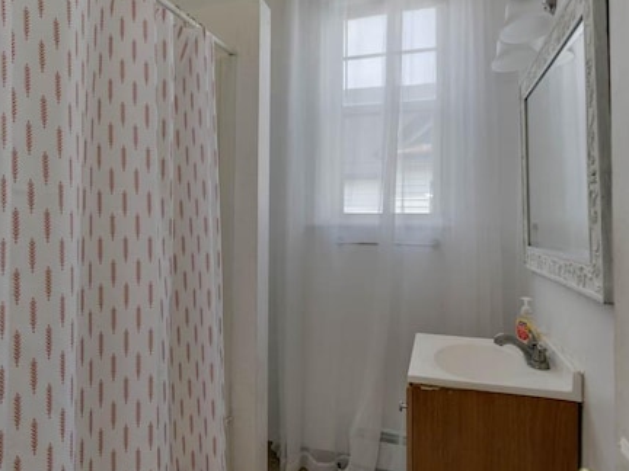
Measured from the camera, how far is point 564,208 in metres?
1.13

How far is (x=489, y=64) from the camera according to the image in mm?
1763

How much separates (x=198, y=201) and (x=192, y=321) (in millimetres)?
426

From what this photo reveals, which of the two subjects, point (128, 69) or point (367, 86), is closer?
point (128, 69)

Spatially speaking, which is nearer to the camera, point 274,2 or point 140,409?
point 140,409

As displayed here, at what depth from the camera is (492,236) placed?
179 cm

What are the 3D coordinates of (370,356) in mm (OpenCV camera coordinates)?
(236, 537, 1885)

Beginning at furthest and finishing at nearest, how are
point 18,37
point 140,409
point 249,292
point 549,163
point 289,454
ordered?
point 289,454, point 249,292, point 549,163, point 140,409, point 18,37

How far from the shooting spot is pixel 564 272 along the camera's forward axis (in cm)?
109

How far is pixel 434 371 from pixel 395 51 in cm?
133

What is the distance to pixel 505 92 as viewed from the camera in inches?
70.8

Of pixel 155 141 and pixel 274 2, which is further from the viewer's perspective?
pixel 274 2

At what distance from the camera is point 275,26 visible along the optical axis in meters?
2.00

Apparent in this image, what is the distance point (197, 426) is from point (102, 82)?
3.83 ft

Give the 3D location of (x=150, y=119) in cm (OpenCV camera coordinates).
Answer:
(-45, -31, 104)

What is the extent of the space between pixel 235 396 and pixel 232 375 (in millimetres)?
80

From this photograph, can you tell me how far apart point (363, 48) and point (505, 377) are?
1458mm

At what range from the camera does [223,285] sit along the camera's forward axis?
5.43ft

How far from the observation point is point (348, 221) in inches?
75.6

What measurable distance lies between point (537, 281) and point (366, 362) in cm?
79

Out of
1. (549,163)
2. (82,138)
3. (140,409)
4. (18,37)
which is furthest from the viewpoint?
(549,163)

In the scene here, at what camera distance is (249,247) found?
1.61m

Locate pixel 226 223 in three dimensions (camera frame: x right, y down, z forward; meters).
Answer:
(-0.37, -0.05, 1.65)
